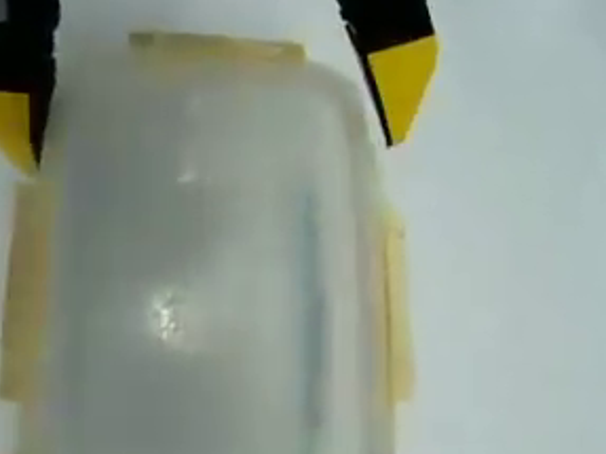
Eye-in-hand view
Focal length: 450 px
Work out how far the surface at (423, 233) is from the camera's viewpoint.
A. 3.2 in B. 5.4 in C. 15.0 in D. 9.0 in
D.
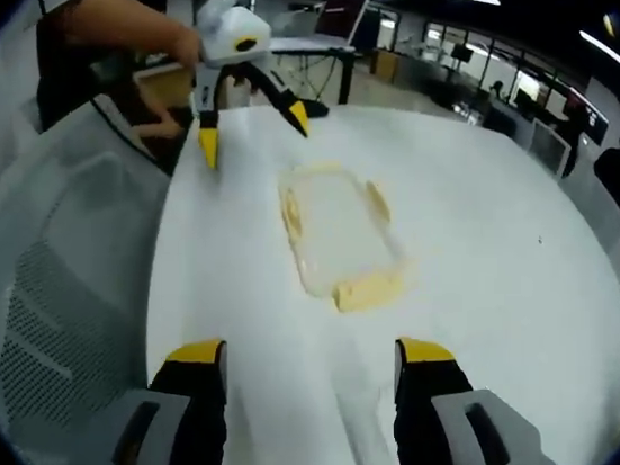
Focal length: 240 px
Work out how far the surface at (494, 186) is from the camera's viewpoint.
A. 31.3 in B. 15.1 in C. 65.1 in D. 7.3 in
B.
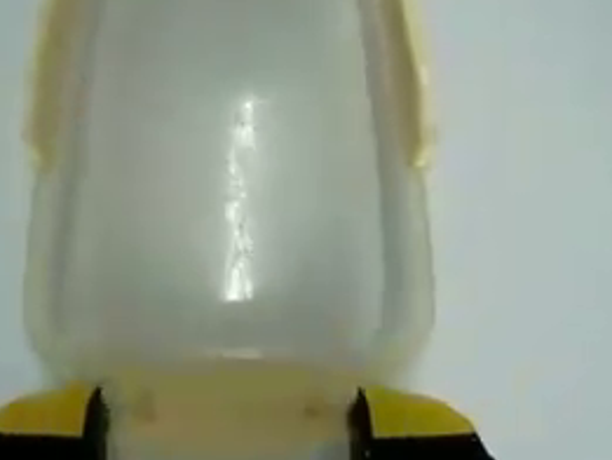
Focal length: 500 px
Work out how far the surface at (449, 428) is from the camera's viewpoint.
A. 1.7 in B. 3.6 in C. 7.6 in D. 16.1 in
B.
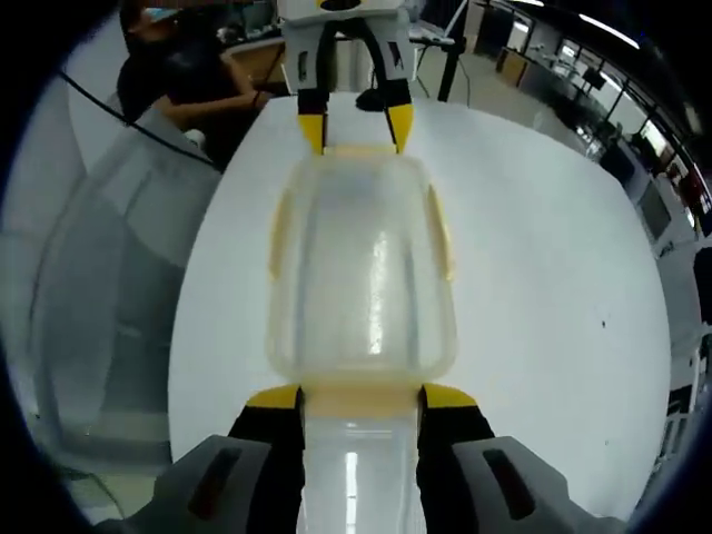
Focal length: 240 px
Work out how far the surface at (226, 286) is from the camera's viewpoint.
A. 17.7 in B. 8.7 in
B.
